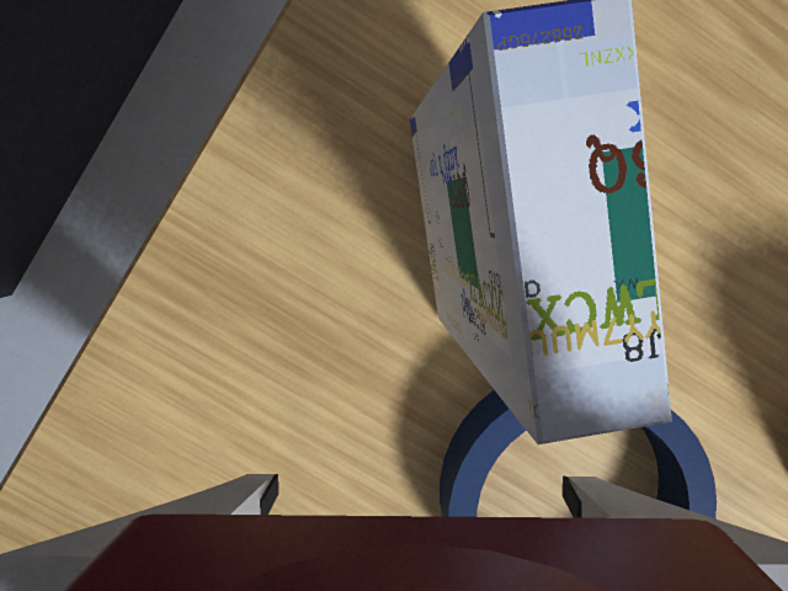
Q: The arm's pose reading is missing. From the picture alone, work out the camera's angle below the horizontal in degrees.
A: 82 degrees
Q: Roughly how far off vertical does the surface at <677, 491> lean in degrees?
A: 0 degrees
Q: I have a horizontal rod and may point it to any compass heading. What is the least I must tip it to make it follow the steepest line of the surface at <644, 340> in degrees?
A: 0 degrees
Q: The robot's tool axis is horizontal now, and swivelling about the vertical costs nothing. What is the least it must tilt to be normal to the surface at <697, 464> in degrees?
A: 90 degrees
